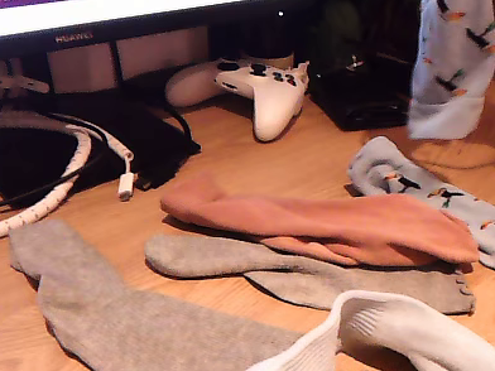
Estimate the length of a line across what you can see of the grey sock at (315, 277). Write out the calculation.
Actual size ~ 23.7 cm
Edge pixels: (148, 258), (473, 296)
Size in the image = sqrt((473 - 148)**2 + (296 - 258)**2) = 327 px
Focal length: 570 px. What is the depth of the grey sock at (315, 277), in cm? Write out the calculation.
Distance = focal length * actual size / size in the image = 570 * 23.7 / 327 = 41.3 cm
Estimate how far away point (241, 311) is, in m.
0.40
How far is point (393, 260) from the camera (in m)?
0.43
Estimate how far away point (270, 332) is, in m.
0.37
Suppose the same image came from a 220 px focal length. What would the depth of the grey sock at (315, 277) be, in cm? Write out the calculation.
Distance = focal length * actual size / size in the image = 220 * 23.7 / 327 = 15.9 cm
